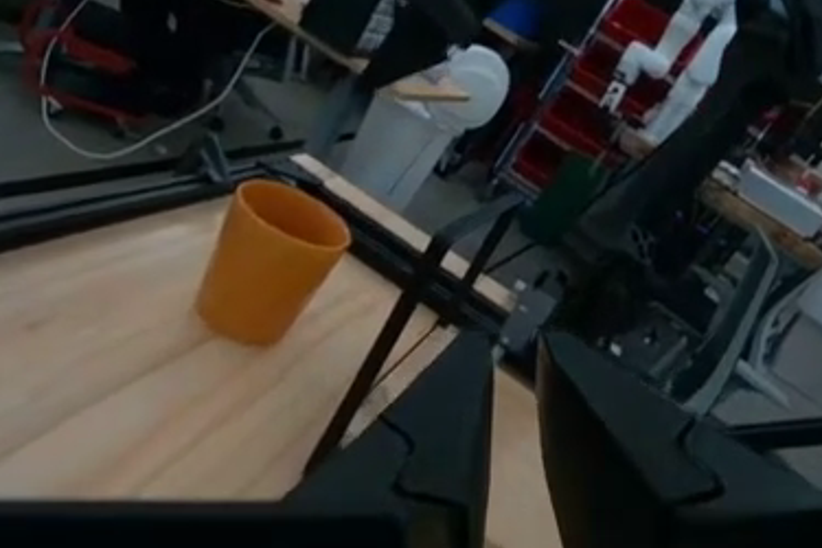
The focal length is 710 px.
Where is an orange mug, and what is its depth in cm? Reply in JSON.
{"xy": [275, 255], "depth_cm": 48.4}
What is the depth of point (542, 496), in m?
0.48
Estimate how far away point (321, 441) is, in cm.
43.8
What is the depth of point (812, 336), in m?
4.51
